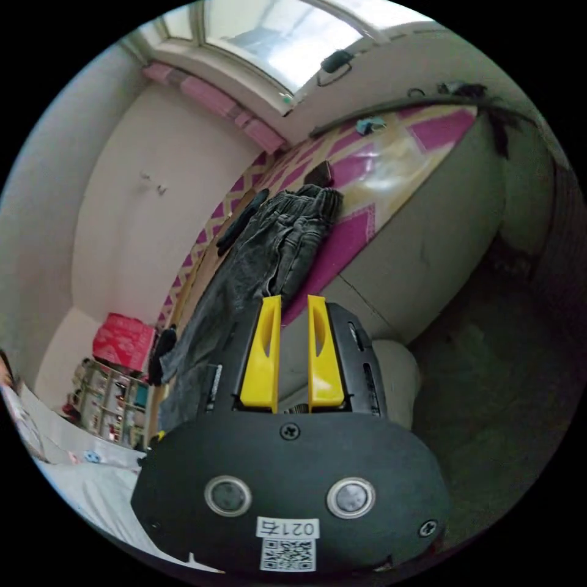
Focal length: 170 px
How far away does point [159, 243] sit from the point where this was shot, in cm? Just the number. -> 225.1
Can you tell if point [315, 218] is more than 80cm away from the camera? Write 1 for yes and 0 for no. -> 0
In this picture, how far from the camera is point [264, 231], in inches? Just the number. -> 18.8
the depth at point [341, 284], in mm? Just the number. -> 340
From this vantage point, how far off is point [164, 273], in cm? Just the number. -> 257.0
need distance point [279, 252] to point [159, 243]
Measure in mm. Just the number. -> 3002
